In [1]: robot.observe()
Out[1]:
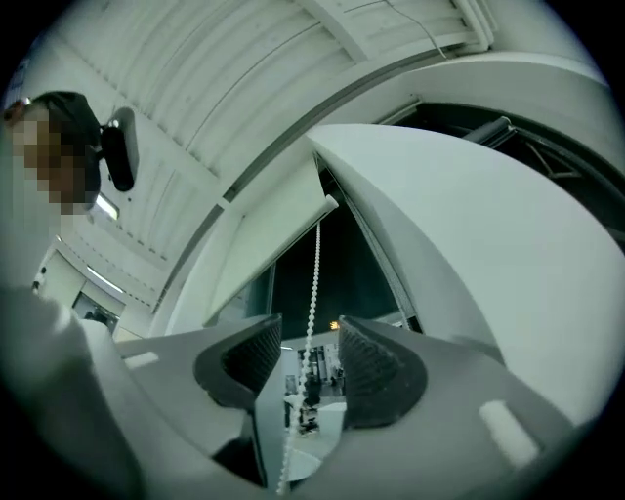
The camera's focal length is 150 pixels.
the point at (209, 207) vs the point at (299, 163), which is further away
The point at (209, 207)

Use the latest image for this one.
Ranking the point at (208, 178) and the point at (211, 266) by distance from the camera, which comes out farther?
The point at (208, 178)

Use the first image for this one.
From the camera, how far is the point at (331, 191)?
About 103.7cm

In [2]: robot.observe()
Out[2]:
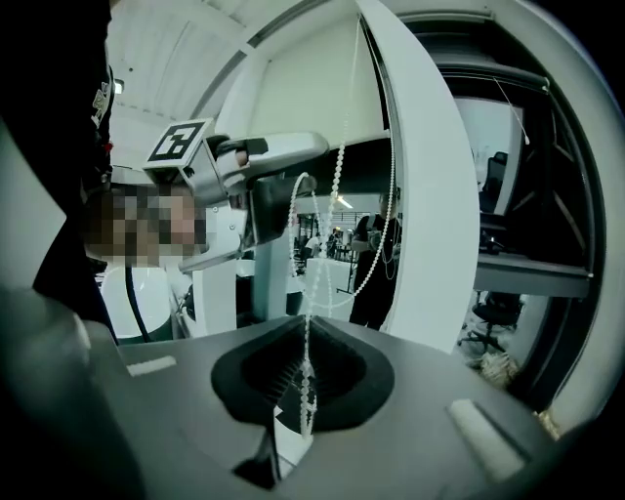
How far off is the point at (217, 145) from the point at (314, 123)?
About 44.5cm

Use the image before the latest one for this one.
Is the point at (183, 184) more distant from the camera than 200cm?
No

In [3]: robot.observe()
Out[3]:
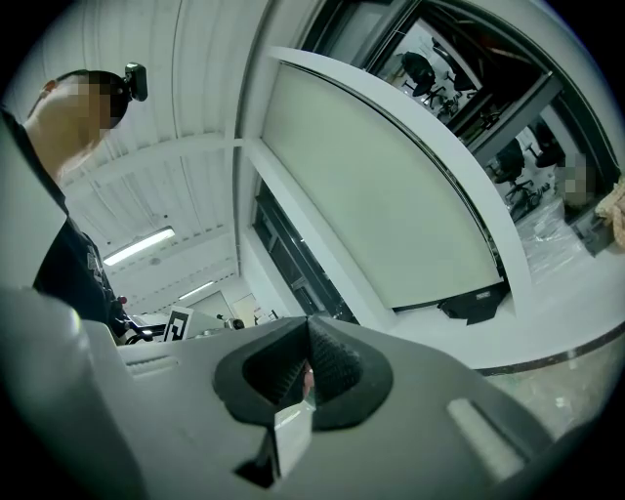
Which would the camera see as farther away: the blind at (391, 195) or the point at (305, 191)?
The point at (305, 191)

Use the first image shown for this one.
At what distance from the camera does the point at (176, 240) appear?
About 152.2cm

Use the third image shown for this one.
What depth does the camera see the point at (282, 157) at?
About 113.2cm

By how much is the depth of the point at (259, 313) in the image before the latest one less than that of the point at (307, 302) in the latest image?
125.4cm

